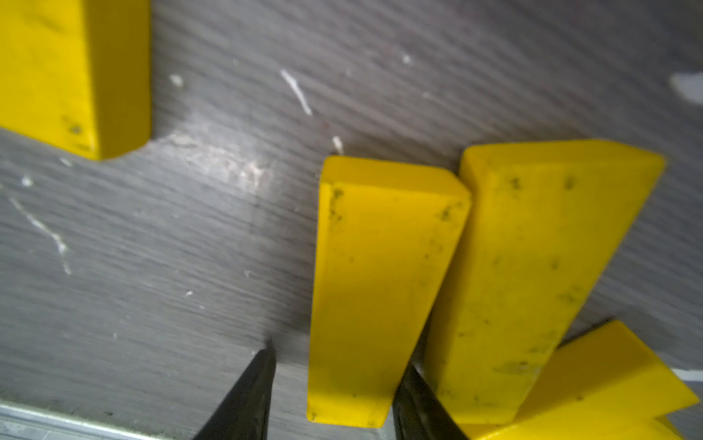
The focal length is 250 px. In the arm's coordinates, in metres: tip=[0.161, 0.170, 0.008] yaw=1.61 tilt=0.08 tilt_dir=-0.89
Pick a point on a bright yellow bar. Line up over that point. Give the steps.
Bright yellow bar: at (367, 235)
Going straight down, the gripper lands at: (343, 362)
Gap right in the picture ≈ 0.006 m
Gap up in the picture ≈ 0.064 m
Picture right, in the arm's axes = (cos(yaw), sin(yaw)) = (cos(1.61), sin(1.61)) = (-0.039, 0.999)
Picture up, in the arm's axes = (-sin(yaw), cos(yaw)) = (-0.999, -0.039)
Move = gap right · picture right + gap up · picture up = 0.006 · (-0.039, 0.999) + 0.064 · (-0.999, -0.039) = (-0.064, 0.003) m
Target = tip + move = (0.161, 0.170) + (-0.064, 0.003) = (0.097, 0.173) m
Distance to move = √((-0.064)² + 0.003²) = 0.064 m
Already lined up (within 0.02 m)? 0.064 ≥ 0.02, so no
